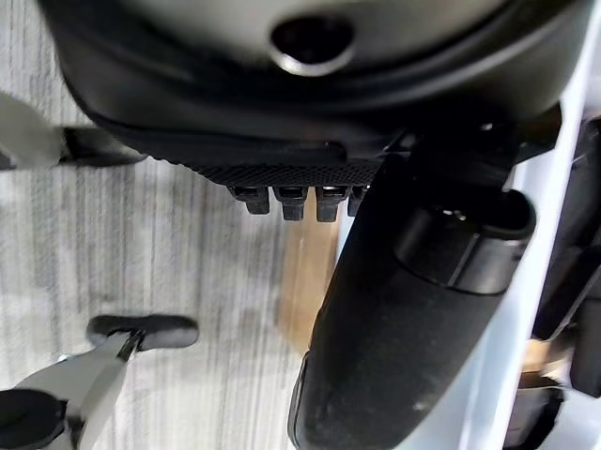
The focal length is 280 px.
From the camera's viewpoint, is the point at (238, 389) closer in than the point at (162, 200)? nope
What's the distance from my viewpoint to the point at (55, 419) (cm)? Maybe 24 cm.
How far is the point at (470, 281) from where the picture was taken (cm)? The camera is 7 cm from the point at (470, 281).
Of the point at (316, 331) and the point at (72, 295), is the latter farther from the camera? yep
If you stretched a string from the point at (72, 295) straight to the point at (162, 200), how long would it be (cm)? Close to 25 cm.
